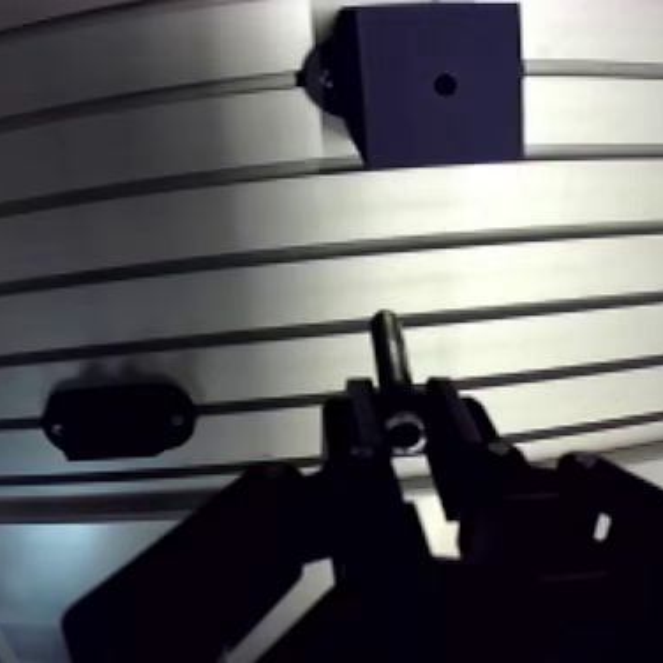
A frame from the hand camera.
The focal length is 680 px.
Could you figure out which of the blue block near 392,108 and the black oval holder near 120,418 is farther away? The black oval holder
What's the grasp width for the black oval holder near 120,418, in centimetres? Approximately 4.7 centimetres
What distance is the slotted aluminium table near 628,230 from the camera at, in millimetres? Approximately 384 millimetres
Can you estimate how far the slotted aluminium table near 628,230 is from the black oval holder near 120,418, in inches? Approximately 13.7 inches
